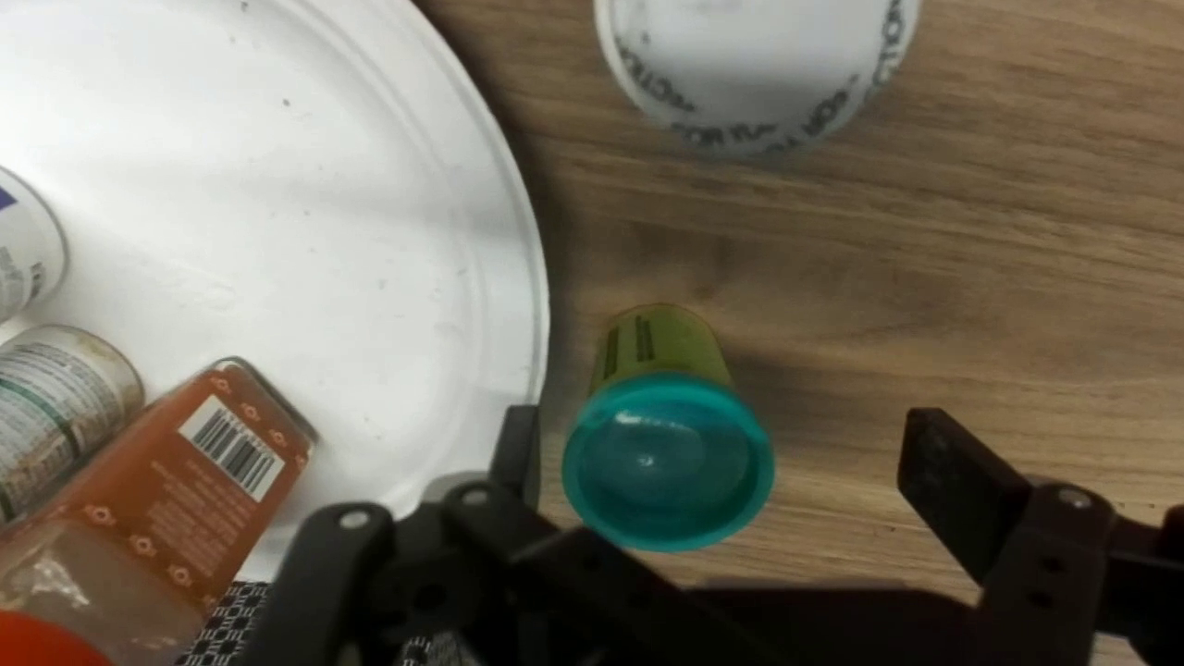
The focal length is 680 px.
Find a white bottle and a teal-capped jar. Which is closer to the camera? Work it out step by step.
White bottle: at (758, 71), depth ≈ 9.2 cm
Teal-capped jar: at (659, 431), depth ≈ 16.2 cm
Depths: 9.2 < 16.2
Answer: white bottle
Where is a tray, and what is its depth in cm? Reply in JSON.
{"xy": [369, 176], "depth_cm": 18.4}
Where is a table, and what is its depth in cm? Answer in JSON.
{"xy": [1018, 268], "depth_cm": 19.3}
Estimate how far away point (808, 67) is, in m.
0.09
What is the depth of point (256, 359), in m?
0.21
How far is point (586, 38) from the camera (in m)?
0.17
